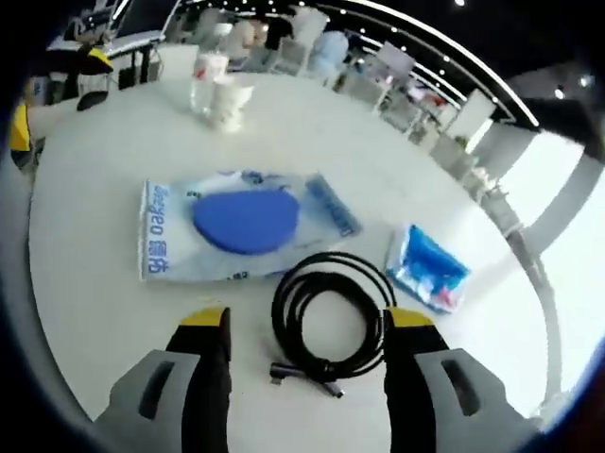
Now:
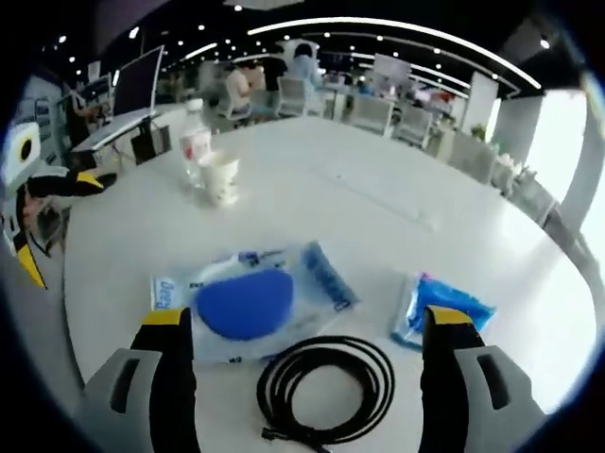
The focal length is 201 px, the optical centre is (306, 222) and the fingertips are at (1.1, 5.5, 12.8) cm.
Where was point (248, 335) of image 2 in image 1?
[249, 249]
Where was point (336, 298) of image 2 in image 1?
[341, 225]
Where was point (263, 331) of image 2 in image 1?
[267, 248]
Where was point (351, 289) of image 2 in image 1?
[355, 219]
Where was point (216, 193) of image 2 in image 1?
[221, 116]
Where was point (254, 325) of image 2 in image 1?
[258, 240]
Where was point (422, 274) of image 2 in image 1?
[411, 225]
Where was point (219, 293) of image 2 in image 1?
[219, 205]
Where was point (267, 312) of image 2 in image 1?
[272, 230]
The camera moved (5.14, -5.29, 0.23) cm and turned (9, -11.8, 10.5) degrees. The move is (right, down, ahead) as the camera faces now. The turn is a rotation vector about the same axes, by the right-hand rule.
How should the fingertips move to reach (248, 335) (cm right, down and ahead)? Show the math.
Match in image 1: (249, 249)
Lens distortion: too large to triangulate
Depth by eye ≈ 16.2 cm
Right of the camera ≈ -5.4 cm
Down from the camera ≈ 10.6 cm
Offset = (right, down, depth) − fingertips = (-5.4, 10.6, 16.2) − (1.1, 5.5, 12.8) = (-6.5, 5.1, 3.4) cm
Between the fingers? no
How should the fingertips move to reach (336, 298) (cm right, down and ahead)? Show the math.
Match in image 1: (341, 225)
Lens distortion: small
With the camera's turn undone = (341, 225) rotated by (-9, 11.8, -10.5) degrees = (389, 247)
Disparity in x = 389 − 336 = 53 px
Pixels from centre = 389 − 306 = 83 px
Depth = (focal length × move right − pixels from centre × move ahead) ÷ disparity = (201 × 5.14 − 83 × 0.23) ÷ 53 = (1033.14 − 19.09) ÷ 53 = 1014.05 ÷ 53 = 19.1 cm
Right of the camera ≈ 3.0 cm
Down from the camera ≈ 7.6 cm
Offset = (right, down, depth) − fingertips = (3.0, 7.6, 19.1) − (1.1, 5.5, 12.8) = (1.9, 2.1, 6.3) cm
Between the fingers? no
